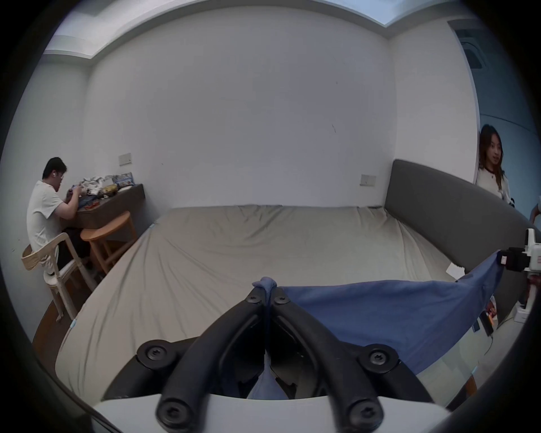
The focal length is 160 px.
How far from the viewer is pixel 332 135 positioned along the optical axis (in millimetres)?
1070

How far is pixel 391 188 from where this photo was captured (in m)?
1.19

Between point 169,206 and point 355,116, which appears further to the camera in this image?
point 169,206

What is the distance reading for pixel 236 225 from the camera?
3.229 ft

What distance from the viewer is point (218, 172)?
1139 mm

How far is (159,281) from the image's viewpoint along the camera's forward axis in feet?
1.73

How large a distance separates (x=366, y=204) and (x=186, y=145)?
5.321 ft

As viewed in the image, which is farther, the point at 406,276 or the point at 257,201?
the point at 257,201

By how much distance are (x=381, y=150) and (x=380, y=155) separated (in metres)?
0.05

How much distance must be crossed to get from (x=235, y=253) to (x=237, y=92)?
106.2cm

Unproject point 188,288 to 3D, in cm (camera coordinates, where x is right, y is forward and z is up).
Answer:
(-31.4, 52.1, -27.1)

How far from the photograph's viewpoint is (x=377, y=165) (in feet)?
3.88

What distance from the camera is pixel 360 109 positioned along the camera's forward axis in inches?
38.33

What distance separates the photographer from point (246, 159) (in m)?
1.11

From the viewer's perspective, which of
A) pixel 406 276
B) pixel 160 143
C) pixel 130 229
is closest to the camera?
pixel 406 276

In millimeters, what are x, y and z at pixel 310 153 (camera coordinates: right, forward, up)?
(302, 1127, 479)

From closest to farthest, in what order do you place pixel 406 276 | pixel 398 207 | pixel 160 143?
pixel 406 276 → pixel 160 143 → pixel 398 207

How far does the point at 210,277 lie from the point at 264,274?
0.22 meters

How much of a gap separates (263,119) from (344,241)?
959 millimetres

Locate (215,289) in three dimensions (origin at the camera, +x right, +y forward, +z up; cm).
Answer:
(-20.3, 53.5, -26.7)

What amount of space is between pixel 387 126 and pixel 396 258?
3.748 ft

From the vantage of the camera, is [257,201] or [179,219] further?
[257,201]

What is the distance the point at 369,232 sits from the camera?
0.93 metres
